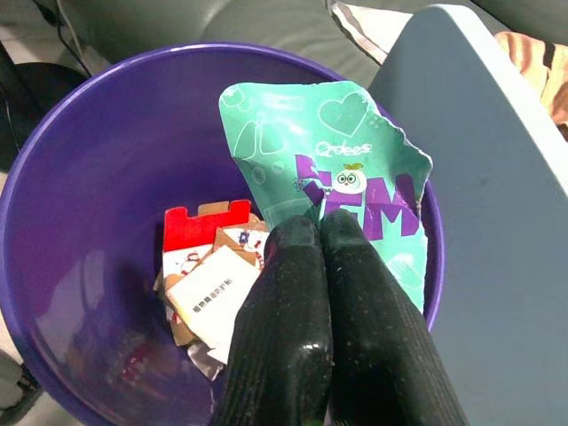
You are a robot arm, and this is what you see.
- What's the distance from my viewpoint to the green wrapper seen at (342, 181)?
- Approximately 13 cm.
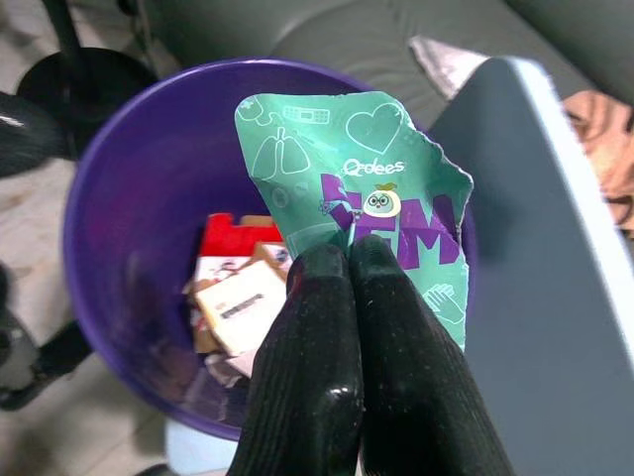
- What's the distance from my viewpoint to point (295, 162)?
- Approximately 12 cm.
